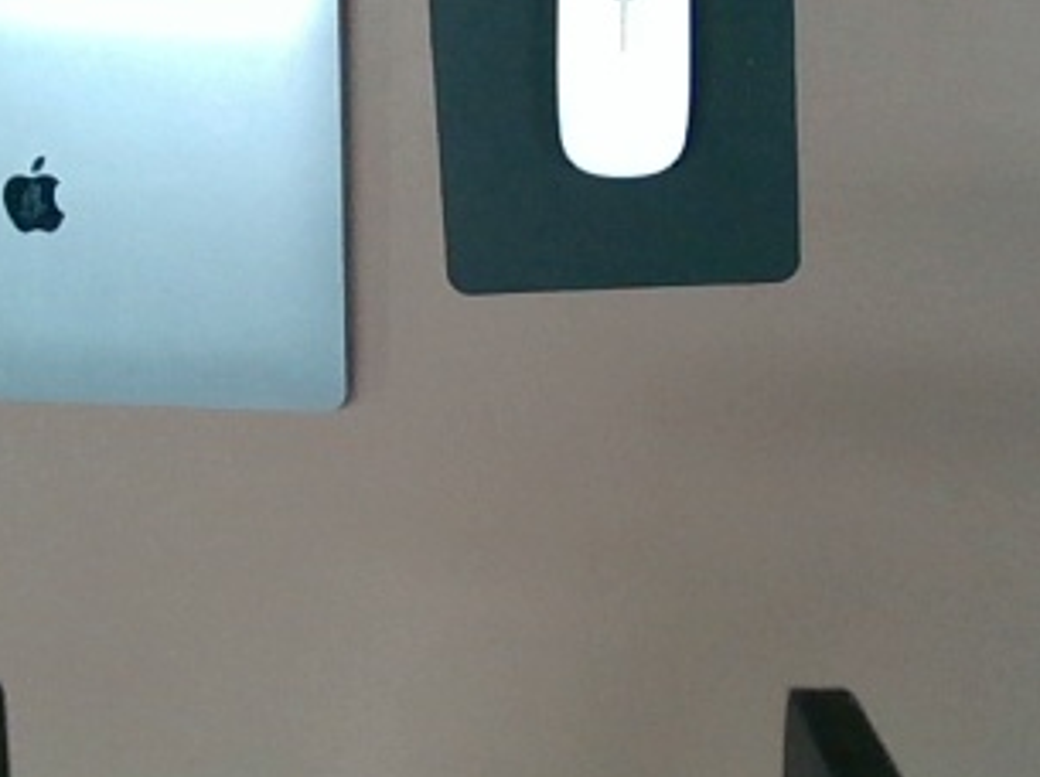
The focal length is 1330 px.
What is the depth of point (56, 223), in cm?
64.0
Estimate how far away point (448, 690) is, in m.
0.67
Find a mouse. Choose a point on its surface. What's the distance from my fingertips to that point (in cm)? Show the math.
Where the fingertips would meet: at (394, 756), depth ≈ 16.4 cm
Mouse: at (625, 49), depth ≈ 59.2 cm
Forward = object depth − fingertip depth = 59.2 − 16.4 = 42.8 cm
Right of the fingertips ≈ 7.6 cm
Down from the fingertips ≈ -15.5 cm
Total distance = √(forward² + right² + down²) = √(42.8² + 7.6² + (-15.5)²) = 46.2 cm
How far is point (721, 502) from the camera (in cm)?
64.1
